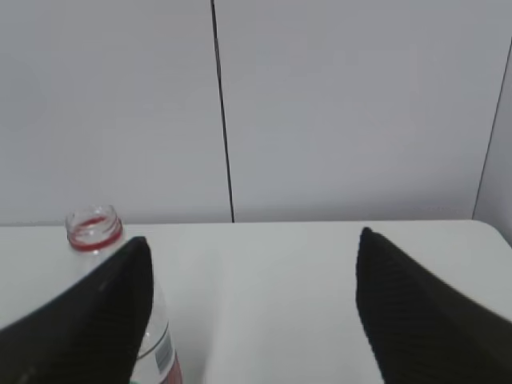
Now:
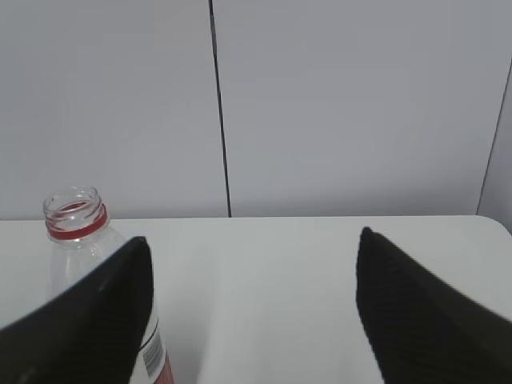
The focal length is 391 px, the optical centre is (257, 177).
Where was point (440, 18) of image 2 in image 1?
[436, 30]
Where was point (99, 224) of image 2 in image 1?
[116, 238]
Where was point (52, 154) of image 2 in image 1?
[61, 161]
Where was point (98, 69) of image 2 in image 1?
[106, 80]
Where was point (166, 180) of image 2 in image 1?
[172, 186]
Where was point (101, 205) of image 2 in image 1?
[117, 220]
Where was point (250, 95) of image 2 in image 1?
[252, 104]
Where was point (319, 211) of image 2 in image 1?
[320, 216]
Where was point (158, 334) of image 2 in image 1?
[168, 334]
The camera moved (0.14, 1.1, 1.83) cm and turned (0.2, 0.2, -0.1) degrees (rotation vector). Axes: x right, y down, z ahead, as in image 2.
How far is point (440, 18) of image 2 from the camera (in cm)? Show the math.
Same point in image 1: (436, 30)
Lens distortion: small
With the camera's turn undone = (436, 30) rotated by (-0.2, -0.2, 0.1) degrees = (434, 32)
Shift in y = 32 − 18 = 14 px
Pixels from centre = 32 − 177 = -145 px
Depth = (focal length × move down − pixels from centre × move ahead) / shift = (391 × 1.1 − (-145) × 1.83) / 14 = (430.1 − (-265.35)) / 14 = 695.45 / 14 = 49.7 cm
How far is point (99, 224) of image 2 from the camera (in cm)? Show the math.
Same point in image 1: (116, 238)
Lens distortion: small
With the camera's turn undone = (116, 238) rotated by (-0.2, -0.2, 0.1) degrees = (114, 239)
Shift in x = 114 − 99 = 15 px
Pixels from centre = 114 − 257 = -143 px
Depth = (focal length × move right − pixels from centre × move ahead) / shift = (391 × 0.14 − (-143) × 1.83) / 15 = (54.74 − (-261.69)) / 15 = 316.43 / 15 = 21.1 cm
